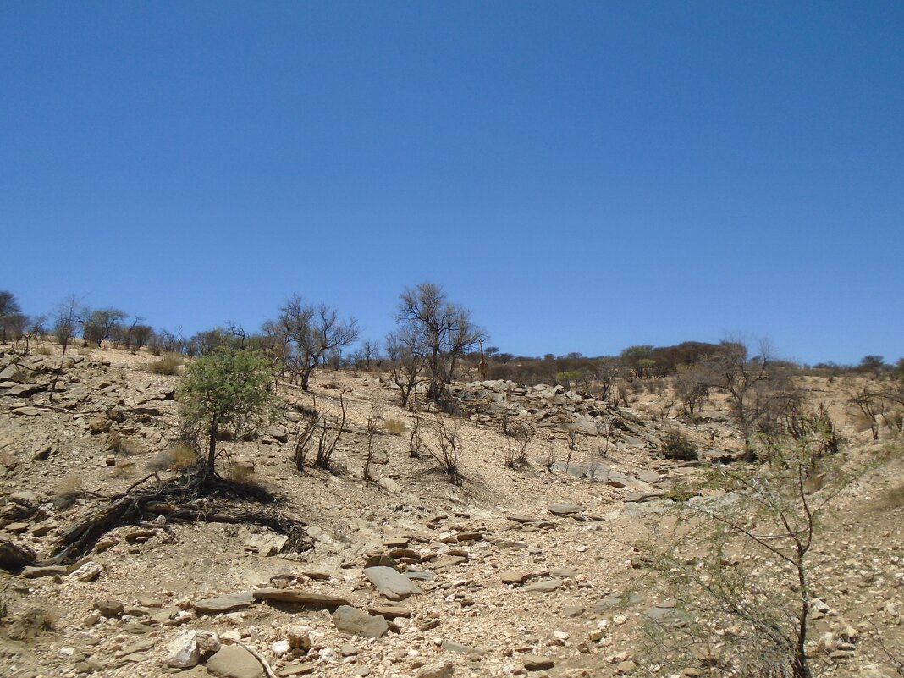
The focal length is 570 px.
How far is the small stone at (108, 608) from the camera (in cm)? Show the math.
Edges: (93, 608), (124, 606)
Actual span ≈ 36.6 cm
Span in pixels = √((124 - 93)² + (608 - 606)²) = 31 px
Depth = focal length × actual span / span in pixels = 570 × 36.6 / 31 = 673.0 cm
